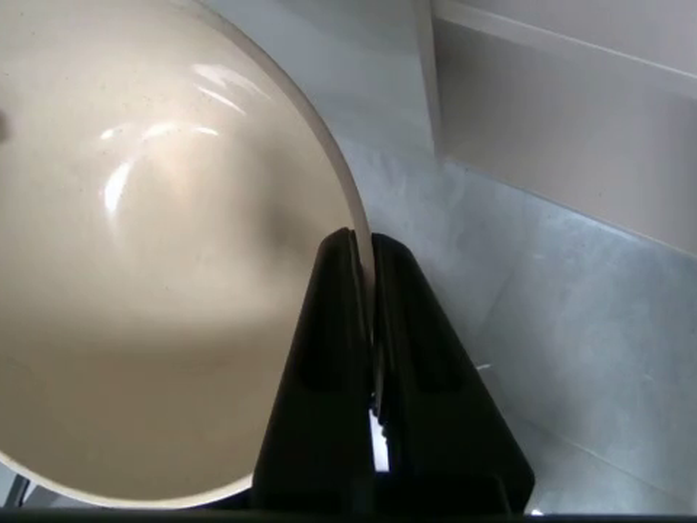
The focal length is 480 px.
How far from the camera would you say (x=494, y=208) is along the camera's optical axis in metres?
0.581

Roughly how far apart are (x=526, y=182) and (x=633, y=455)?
0.345 meters

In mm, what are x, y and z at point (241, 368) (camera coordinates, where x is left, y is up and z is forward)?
(39, -39, 174)

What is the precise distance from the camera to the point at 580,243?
22.04 inches

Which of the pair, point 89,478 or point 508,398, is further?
point 508,398

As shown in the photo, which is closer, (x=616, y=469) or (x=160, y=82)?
(x=160, y=82)

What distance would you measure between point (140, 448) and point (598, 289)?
53.5 centimetres

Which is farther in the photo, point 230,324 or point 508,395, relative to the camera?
point 508,395

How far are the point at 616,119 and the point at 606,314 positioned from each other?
22.0 centimetres

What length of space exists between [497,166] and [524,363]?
246 millimetres

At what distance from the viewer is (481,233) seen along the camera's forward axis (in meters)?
0.584

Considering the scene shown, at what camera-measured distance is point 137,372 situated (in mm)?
176

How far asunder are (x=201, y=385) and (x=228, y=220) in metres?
0.062

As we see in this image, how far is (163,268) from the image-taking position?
0.603 ft

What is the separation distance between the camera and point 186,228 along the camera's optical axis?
180 mm

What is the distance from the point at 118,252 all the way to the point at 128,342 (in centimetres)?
3.6

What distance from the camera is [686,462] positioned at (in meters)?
0.545

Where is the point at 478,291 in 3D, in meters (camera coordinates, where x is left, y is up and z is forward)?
(-0.158, -0.036, 0.590)

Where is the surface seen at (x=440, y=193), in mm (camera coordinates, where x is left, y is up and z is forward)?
(-113, 84, 595)

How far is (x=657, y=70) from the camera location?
20.5 centimetres

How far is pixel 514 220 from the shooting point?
576 millimetres
